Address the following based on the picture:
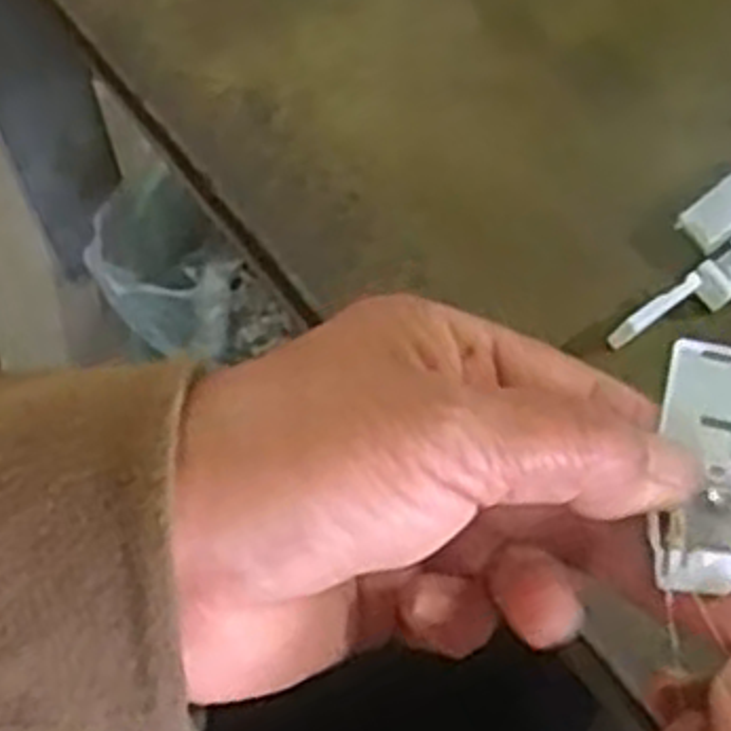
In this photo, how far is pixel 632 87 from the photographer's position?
419mm

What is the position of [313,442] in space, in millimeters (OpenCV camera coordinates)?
(-10, 14, 240)

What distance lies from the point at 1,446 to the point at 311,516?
0.188 feet

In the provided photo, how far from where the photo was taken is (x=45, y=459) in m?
0.232

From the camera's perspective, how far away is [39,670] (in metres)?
0.239

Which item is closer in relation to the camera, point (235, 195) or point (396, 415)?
point (396, 415)

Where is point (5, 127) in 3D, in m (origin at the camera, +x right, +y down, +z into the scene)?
(-0.258, -0.170, 0.923)

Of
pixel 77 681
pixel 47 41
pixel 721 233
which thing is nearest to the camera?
pixel 77 681

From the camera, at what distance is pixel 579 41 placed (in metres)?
0.427

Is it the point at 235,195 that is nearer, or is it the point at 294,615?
the point at 294,615

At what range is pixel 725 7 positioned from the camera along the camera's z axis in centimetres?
42.8

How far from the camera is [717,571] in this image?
0.255 metres

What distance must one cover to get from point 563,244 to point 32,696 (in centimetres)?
21.8

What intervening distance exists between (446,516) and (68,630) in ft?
0.237

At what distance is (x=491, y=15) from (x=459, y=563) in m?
0.215

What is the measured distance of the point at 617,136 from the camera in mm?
409

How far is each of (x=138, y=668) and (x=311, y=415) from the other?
0.183ft

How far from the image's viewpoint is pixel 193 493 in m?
0.233

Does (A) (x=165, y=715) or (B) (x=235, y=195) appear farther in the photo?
(B) (x=235, y=195)

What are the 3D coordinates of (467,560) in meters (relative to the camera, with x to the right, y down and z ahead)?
(0.022, 0.041, 0.280)

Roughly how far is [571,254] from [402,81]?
0.078 meters

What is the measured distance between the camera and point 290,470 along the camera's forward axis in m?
0.236

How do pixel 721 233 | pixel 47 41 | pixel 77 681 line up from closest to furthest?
pixel 77 681, pixel 721 233, pixel 47 41
